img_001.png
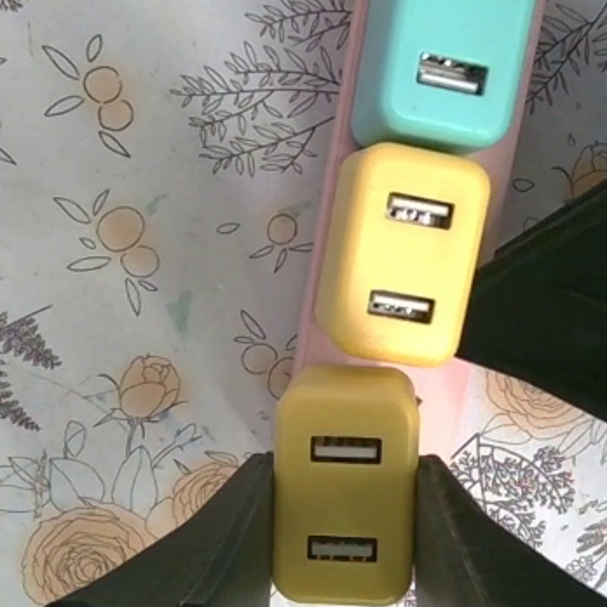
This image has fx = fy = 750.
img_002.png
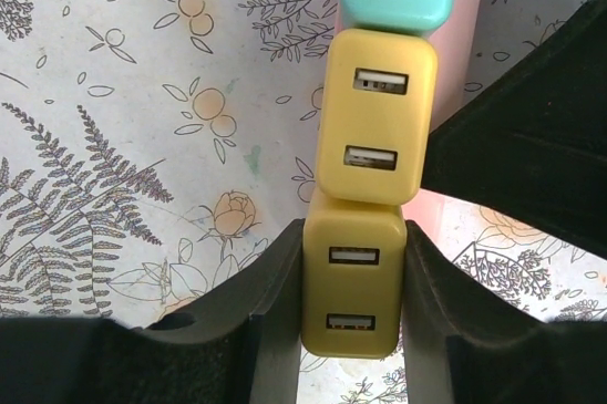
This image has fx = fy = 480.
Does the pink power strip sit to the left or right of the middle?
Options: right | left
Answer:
right
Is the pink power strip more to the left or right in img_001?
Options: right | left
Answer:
right
